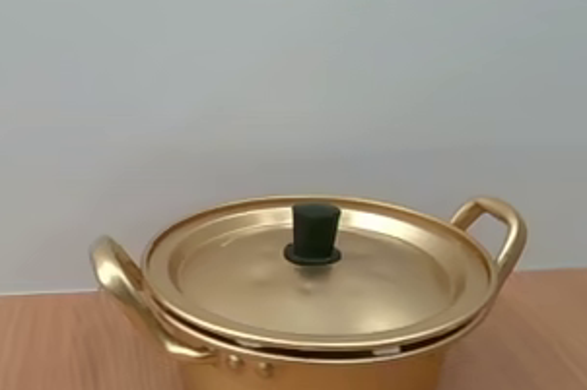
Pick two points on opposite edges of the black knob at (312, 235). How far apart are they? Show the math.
Real span: about 3.1 cm
Opposite edges: (312, 202), (312, 266)
Span in pixels = 266 - 202 = 64 px
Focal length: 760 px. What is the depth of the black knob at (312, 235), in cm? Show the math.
Depth = focal length * real span / span in pixels = 760 * 3.1 / 64 = 36.8 cm
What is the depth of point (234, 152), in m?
0.470
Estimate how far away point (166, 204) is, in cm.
48.3
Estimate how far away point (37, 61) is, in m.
0.432
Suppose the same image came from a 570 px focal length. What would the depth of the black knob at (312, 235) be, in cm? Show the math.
Depth = focal length * real span / span in pixels = 570 * 3.1 / 64 = 27.6 cm
